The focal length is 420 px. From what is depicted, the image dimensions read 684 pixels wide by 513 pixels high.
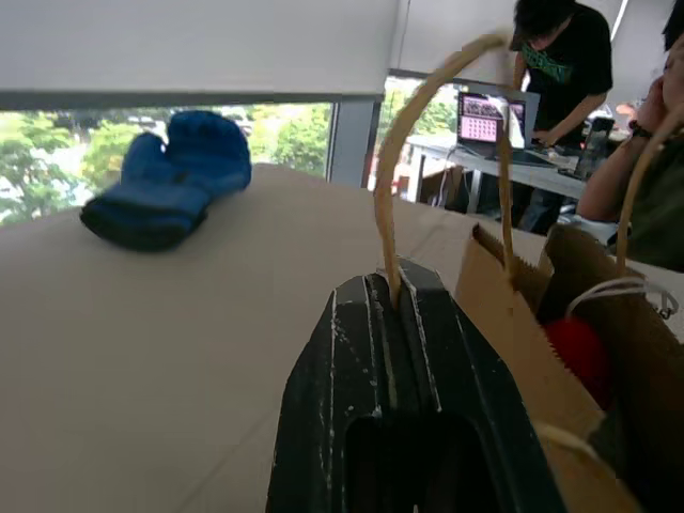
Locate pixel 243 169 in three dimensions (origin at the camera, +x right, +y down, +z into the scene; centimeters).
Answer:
(-15.2, -13.6, 64.7)

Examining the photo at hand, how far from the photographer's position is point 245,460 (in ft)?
0.771

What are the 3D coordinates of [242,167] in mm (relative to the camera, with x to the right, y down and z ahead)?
(-154, -139, 646)

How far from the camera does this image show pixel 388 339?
0.069 m

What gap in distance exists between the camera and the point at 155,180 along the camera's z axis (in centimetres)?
53.9

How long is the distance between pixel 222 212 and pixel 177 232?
0.150 m

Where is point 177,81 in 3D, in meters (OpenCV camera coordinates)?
(-0.306, -0.328, 0.779)

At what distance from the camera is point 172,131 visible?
620 mm

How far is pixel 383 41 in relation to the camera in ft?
3.863

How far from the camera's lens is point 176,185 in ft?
1.723

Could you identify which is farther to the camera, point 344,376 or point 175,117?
point 175,117

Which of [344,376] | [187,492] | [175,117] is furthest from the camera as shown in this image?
[175,117]

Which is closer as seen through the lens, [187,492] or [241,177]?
[187,492]

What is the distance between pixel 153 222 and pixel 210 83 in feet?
1.622

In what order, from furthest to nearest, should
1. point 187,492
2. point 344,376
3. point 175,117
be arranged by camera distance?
point 175,117 > point 187,492 > point 344,376

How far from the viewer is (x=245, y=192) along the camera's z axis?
2.265 feet

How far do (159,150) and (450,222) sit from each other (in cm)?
44.8

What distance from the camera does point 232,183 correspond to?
614 mm

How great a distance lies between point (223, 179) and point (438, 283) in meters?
0.565

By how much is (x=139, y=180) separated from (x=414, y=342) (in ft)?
1.797

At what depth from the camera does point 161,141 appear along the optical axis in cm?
62.6
